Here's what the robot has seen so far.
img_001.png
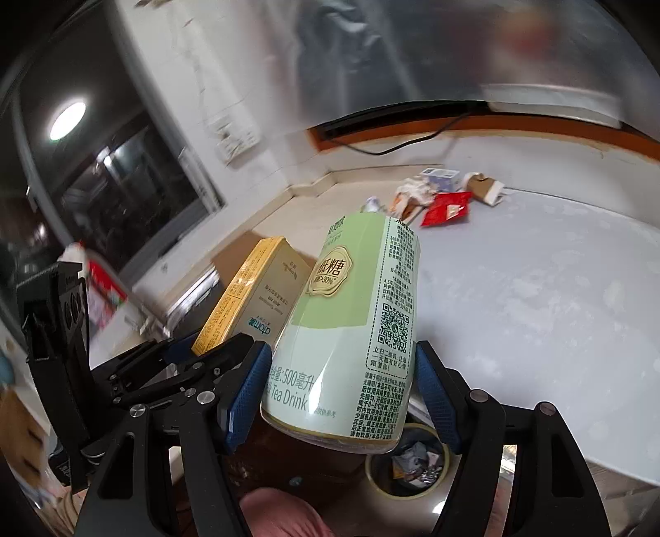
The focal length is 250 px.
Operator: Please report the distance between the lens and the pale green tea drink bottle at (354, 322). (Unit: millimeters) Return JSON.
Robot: {"result_mm": 103}
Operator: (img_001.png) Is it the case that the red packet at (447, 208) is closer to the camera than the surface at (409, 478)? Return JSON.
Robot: {"result": true}
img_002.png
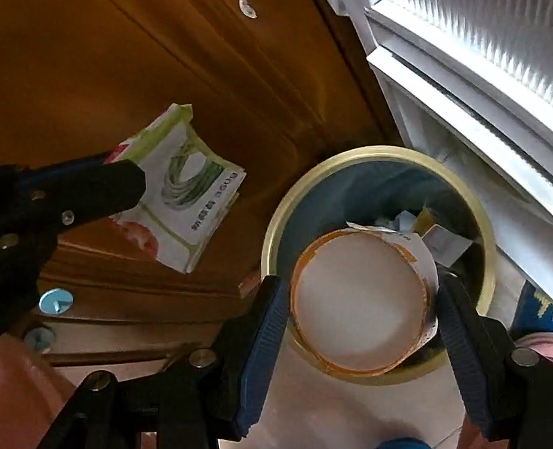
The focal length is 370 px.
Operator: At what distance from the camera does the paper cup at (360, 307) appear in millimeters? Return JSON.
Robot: {"result_mm": 112}
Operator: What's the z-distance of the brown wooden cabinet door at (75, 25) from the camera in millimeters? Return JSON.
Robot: {"result_mm": 180}
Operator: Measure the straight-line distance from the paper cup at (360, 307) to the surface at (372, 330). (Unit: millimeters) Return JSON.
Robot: {"result_mm": 8}
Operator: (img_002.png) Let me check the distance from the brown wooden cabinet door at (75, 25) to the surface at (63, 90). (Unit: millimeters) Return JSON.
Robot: {"result_mm": 44}
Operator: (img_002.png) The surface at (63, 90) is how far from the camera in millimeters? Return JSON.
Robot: {"result_mm": 207}
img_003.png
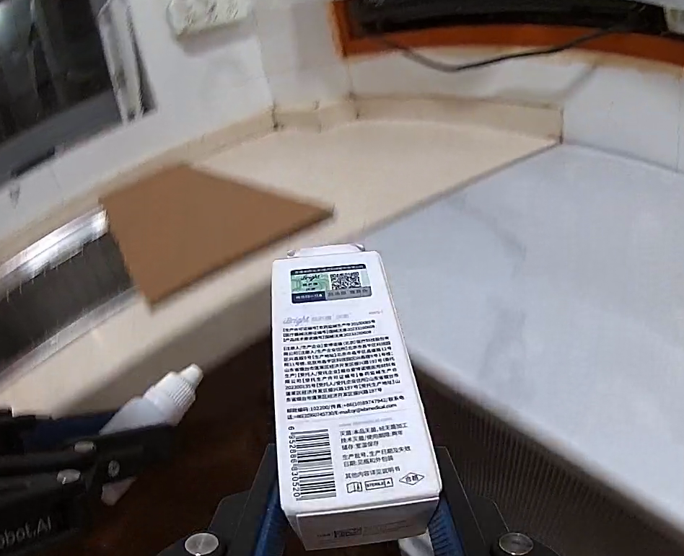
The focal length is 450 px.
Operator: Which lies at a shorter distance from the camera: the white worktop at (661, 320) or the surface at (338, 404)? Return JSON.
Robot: {"result": "surface at (338, 404)"}
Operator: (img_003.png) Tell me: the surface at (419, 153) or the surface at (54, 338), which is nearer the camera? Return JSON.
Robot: {"result": "surface at (54, 338)"}
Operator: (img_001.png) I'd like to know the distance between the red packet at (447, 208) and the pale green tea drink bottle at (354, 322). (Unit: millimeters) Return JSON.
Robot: {"result_mm": 400}
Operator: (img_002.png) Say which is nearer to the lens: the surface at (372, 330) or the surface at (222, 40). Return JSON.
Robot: {"result": "surface at (372, 330)"}
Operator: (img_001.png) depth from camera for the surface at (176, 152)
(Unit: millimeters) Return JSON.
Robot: {"result_mm": 710}
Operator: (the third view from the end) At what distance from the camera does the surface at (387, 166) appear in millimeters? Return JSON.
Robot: {"result_mm": 584}
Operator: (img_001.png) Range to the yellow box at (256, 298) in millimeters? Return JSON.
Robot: {"result_mm": 203}
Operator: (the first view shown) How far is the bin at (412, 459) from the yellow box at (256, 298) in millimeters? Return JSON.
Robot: {"result_mm": 863}
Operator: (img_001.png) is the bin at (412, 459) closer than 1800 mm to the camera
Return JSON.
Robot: {"result": true}
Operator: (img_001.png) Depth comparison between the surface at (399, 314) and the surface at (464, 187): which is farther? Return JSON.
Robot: {"result": "surface at (464, 187)"}
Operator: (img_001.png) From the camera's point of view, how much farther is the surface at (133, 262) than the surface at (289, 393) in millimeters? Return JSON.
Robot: {"result_mm": 640}
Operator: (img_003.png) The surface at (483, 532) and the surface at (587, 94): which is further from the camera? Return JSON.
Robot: {"result": "surface at (587, 94)"}
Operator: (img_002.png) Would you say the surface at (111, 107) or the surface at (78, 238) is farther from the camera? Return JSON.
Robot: {"result": "surface at (78, 238)"}
